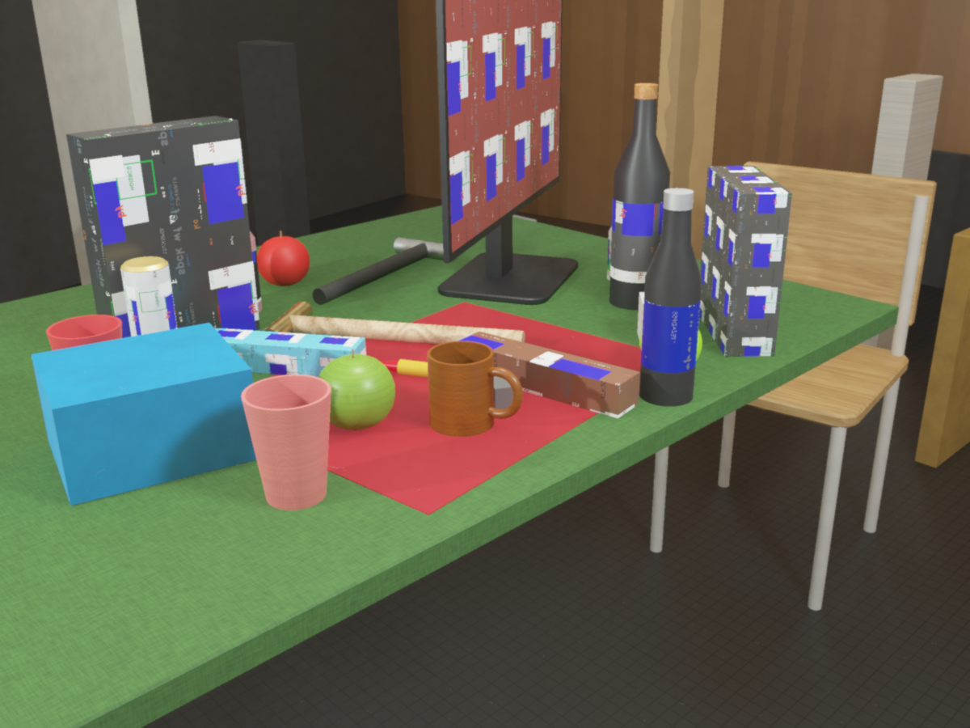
### Between the box seen at column 144, row 410 and the hammer seen at column 381, row 268, how far is it in cm?
66

### depth of the box seen at column 144, row 410
In cm, please.
89

### I'm wondering how far the point at column 364, row 324 is from the can seen at column 148, row 295. In cm, please.
27

### Is the can seen at column 148, row 295 or is the hammer seen at column 381, row 268 the farther one from the camera?
hammer

### Checking: how far is the point at column 181, row 299 from my camera right now in cm?
123

### Can you tell me which is farther away, the point at column 381, row 671 or the point at column 44, row 337?
point at column 381, row 671

### the depth at the point at column 560, row 518 in cm?
245

